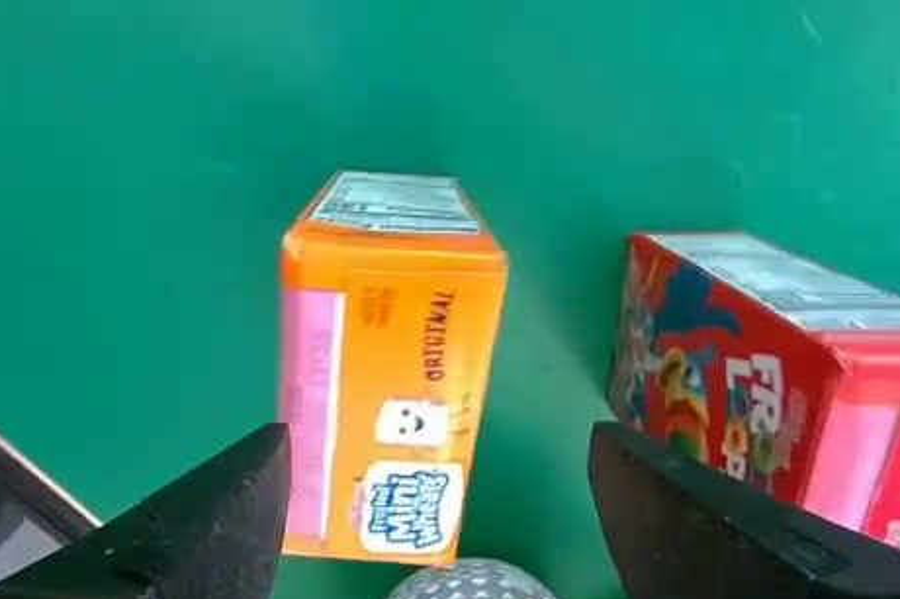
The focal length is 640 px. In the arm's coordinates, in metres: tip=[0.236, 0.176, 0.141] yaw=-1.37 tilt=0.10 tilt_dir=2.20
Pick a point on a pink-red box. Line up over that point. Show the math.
Pink-red box: at (791, 372)
Spot straight below the gripper: (458, 402)
Offset right in the picture ≈ 0.073 m
Offset up in the picture ≈ 0.002 m
Picture right, in the arm's axes = (cos(yaw), sin(yaw)) = (cos(-1.37), sin(-1.37)) = (0.199, -0.980)
Picture up, in the arm's axes = (-sin(yaw), cos(yaw)) = (0.980, 0.199)
Move = offset right × picture right + offset up × picture up = 0.073 × (0.199, -0.980) + 0.002 × (0.980, 0.199) = (0.016, -0.071) m
New position = tip + move = (0.236, 0.176) + (0.016, -0.071) = (0.252, 0.105) m
Length of the move = √(0.016² + (-0.071)²) = 0.073 m
Lined up to begin with (within 0.02 m)? 0.073 ≥ 0.02, so no
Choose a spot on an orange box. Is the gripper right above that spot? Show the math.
Orange box: at (390, 372)
Spot straight below the gripper: (458, 402)
Offset right in the picture ≈ -0.014 m
Offset up in the picture ≈ 0.007 m
Picture right, in the arm's axes = (cos(yaw), sin(yaw)) = (cos(-1.37), sin(-1.37)) = (0.199, -0.980)
Picture up, in the arm's axes = (-sin(yaw), cos(yaw)) = (0.980, 0.199)
Move = offset right × picture right + offset up × picture up = -0.014 × (0.199, -0.980) + 0.007 × (0.980, 0.199) = (0.004, 0.015) m
New position = tip + move = (0.236, 0.176) + (0.004, 0.015) = (0.240, 0.191) m
Length of the move = √(0.004² + 0.015²) = 0.016 m
Lined up (within 0.02 m)? 0.016 < 0.02, so yes
